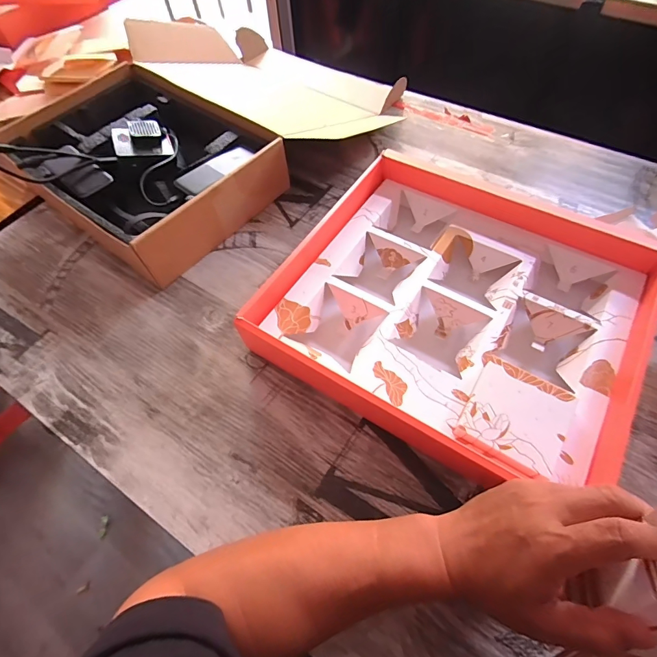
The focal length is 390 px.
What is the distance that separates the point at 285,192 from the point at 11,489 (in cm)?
119.9

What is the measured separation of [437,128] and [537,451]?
22.24 inches

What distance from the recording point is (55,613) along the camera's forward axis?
3.168 feet

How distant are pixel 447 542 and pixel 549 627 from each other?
0.243 feet

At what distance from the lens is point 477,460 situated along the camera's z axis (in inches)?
12.84

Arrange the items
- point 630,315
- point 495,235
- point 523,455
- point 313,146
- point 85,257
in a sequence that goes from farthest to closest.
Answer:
1. point 313,146
2. point 85,257
3. point 495,235
4. point 630,315
5. point 523,455

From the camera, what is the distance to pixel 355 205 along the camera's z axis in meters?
0.527

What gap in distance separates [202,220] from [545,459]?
473mm

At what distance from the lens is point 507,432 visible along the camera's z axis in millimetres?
348

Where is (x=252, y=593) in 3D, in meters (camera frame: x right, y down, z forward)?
(-0.054, 0.188, 0.276)

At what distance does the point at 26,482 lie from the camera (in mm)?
1134

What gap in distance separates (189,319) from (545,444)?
0.419 meters

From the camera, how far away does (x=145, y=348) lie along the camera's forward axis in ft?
1.569

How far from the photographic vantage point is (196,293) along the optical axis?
1.703 ft

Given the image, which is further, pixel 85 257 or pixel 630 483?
pixel 85 257

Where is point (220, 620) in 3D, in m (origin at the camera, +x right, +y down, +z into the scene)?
(-0.072, 0.195, 0.261)

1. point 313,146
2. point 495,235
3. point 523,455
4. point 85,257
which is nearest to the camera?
point 523,455

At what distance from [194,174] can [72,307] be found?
240 millimetres

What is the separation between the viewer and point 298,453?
403 mm

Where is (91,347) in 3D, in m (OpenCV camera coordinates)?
(-0.293, 0.024, 0.486)

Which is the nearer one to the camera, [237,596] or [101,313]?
[237,596]

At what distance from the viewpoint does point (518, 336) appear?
0.441m

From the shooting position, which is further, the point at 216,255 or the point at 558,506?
the point at 216,255
